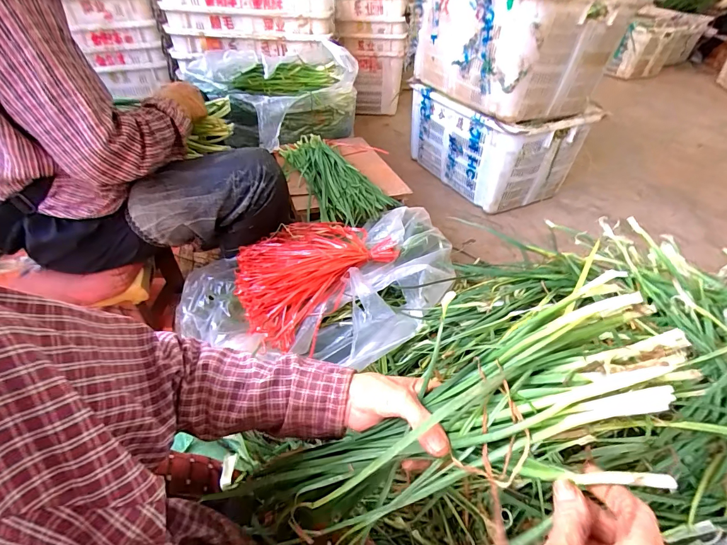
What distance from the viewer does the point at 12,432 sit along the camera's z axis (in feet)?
0.605

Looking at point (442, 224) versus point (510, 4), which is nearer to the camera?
point (510, 4)

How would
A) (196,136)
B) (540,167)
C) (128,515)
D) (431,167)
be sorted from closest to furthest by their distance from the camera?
(128,515), (196,136), (540,167), (431,167)

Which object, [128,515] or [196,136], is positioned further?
[196,136]

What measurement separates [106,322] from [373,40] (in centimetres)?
186.9

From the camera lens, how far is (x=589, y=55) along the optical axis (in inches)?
44.67

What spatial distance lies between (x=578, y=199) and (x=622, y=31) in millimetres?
643

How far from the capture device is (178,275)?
109.9 cm

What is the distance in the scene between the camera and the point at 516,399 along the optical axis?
28.4cm

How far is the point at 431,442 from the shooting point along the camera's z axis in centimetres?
29.7

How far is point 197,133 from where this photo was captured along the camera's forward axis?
2.871 feet

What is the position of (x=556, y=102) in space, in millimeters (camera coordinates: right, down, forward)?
(650, -574, 1226)

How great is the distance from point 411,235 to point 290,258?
29.5cm

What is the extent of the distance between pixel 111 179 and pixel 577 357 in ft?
2.318

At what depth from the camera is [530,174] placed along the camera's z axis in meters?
1.383

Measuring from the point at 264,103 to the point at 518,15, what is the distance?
76.7cm

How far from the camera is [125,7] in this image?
1.365 meters

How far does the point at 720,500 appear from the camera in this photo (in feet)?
1.701

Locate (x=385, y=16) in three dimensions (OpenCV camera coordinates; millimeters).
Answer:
(101, -1189, 1685)

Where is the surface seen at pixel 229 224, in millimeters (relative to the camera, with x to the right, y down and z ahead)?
(-297, -107, 806)

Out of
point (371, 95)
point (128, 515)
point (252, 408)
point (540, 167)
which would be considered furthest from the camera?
point (371, 95)

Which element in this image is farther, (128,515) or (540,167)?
(540,167)

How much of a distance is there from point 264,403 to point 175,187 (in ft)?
1.783
